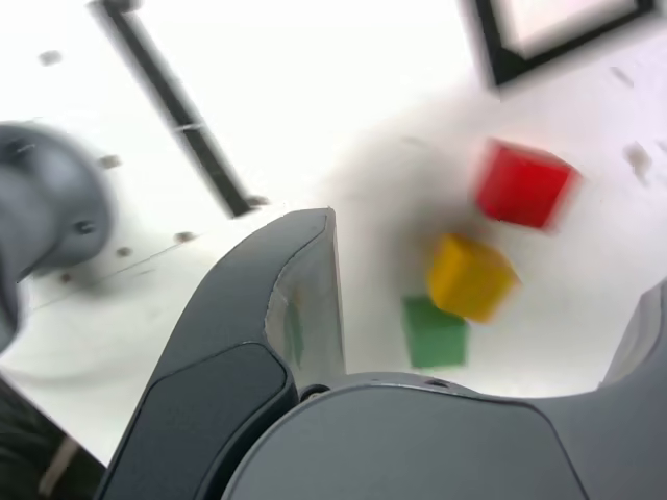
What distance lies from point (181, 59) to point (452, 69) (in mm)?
162

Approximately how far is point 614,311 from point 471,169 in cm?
17.5

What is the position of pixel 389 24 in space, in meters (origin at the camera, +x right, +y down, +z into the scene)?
(0.034, -0.129, 0.230)

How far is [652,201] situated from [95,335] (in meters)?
0.442

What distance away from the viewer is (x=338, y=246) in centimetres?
29.9

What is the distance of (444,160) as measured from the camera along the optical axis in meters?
0.266

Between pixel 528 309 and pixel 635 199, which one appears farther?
pixel 528 309

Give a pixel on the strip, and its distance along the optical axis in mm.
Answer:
[177,109], 256 mm

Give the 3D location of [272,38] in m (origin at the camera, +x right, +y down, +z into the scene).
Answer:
(-0.034, -0.124, 0.235)

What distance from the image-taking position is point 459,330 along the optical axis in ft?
0.954

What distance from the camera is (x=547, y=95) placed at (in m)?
0.246

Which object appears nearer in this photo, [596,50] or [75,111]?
[596,50]

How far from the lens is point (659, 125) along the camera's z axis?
0.252 m

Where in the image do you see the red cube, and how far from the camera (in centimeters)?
[522, 183], 23.3 centimeters

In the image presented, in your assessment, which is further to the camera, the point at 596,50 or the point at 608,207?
the point at 608,207

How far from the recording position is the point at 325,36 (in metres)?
0.234

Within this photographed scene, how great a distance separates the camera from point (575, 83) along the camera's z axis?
242 mm

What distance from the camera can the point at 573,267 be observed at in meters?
0.301

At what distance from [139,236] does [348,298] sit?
0.539ft
